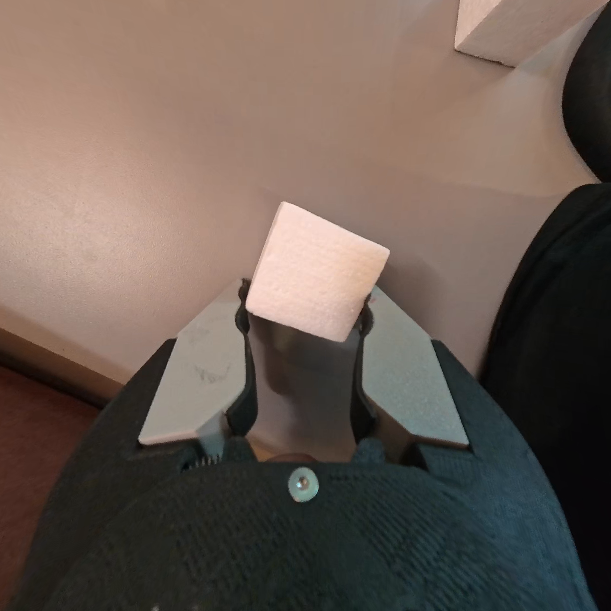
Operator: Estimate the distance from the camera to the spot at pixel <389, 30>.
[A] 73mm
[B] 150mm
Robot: [B] 150mm
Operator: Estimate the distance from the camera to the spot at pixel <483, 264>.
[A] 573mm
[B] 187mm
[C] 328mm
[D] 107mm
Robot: [B] 187mm
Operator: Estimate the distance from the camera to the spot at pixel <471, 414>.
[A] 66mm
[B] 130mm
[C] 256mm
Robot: [A] 66mm
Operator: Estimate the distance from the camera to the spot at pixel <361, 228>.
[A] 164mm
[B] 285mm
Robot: [A] 164mm
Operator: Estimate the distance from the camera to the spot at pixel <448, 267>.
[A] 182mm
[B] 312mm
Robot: [A] 182mm
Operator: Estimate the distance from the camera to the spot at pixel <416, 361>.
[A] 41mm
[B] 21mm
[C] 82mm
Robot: [C] 82mm
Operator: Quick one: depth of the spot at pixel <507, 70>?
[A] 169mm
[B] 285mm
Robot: [A] 169mm
